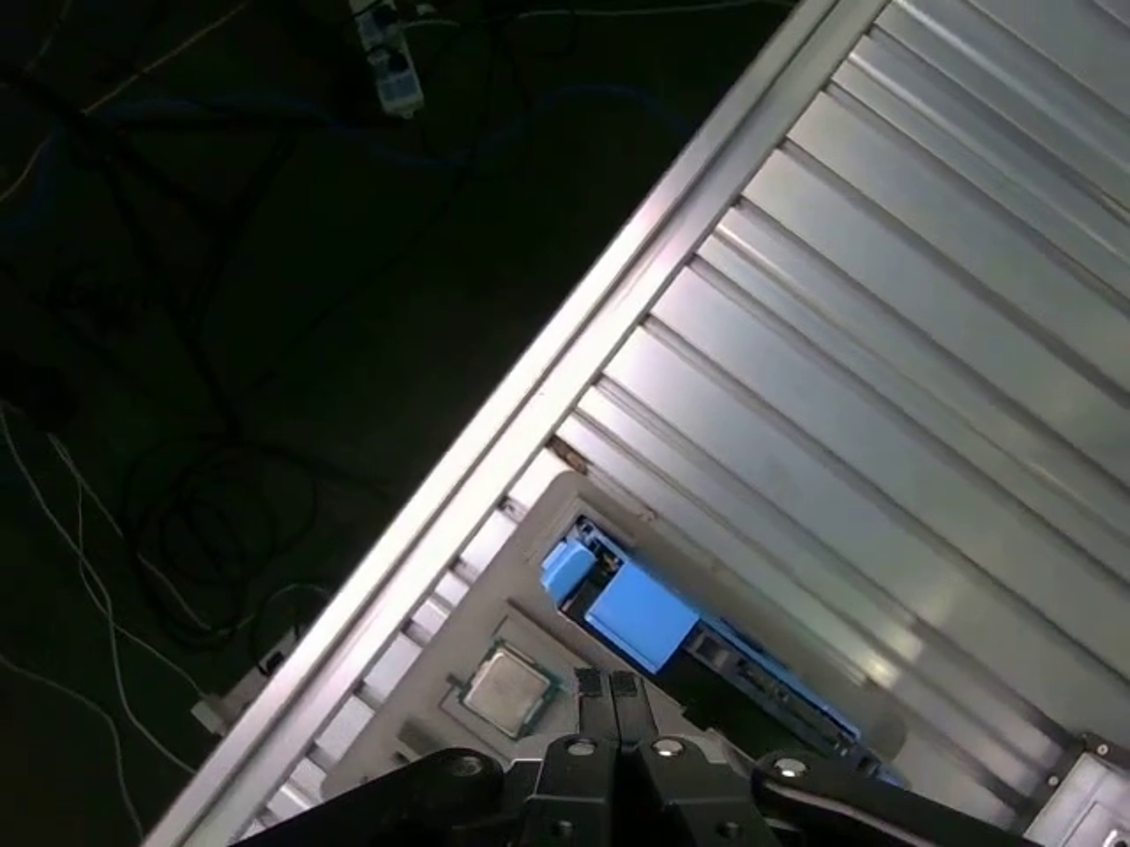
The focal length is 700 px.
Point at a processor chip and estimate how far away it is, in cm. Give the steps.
Pixel: (507, 692)
Opposite edges: (478, 670), (537, 712)
Size in the image = sqrt((537 - 478)**2 + (712 - 670)**2) = 72 px
Physical size ~ 3.5 cm
Distance = focal length * physical size / size in the image = 700 * 3.5 / 72 = 34.0 cm
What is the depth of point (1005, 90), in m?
0.367
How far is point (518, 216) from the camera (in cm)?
119.2
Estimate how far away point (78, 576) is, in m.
1.180
